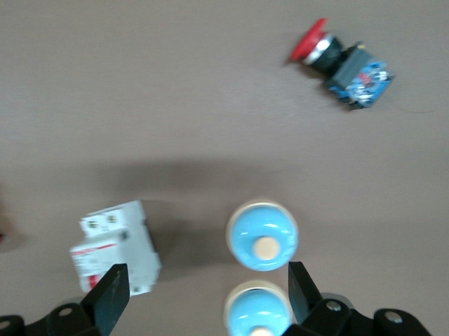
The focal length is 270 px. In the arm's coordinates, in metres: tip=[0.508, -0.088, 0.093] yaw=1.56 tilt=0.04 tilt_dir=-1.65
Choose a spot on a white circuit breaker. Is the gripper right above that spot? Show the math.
White circuit breaker: pixel (116, 231)
Spot straight below the gripper: (218, 218)
Error right in the picture ≈ -0.080 m
Error up in the picture ≈ 0.004 m
Picture right, in the arm's axes = (cos(yaw), sin(yaw)) = (cos(1.56), sin(1.56)) = (0.011, 1.000)
Picture up, in the arm's axes = (-sin(yaw), cos(yaw)) = (-1.000, 0.011)
Move = error right · picture right + error up · picture up = -0.080 · (0.011, 1.000) + 0.004 · (-1.000, 0.011) = (-0.005, -0.080) m
New position = tip + move = (0.508, -0.088) + (-0.005, -0.080) = (0.503, -0.168) m
Length of the move = √((-0.005)² + (-0.080)²) = 0.080 m
Lined up (within 0.02 m)? 0.080 ≥ 0.02, so no
